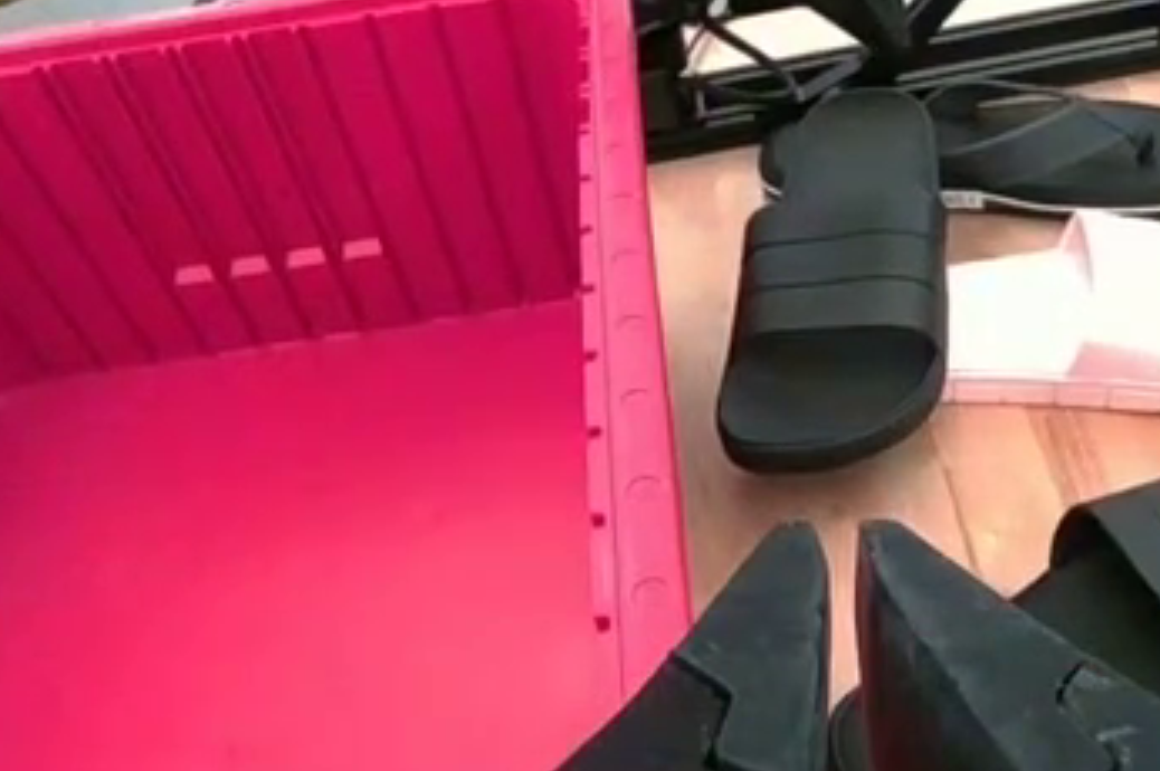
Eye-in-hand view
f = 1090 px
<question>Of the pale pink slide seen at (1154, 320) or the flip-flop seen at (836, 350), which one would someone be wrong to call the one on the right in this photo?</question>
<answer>the flip-flop</answer>
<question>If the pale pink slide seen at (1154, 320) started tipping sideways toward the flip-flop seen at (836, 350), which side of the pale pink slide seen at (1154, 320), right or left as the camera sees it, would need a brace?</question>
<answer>left</answer>
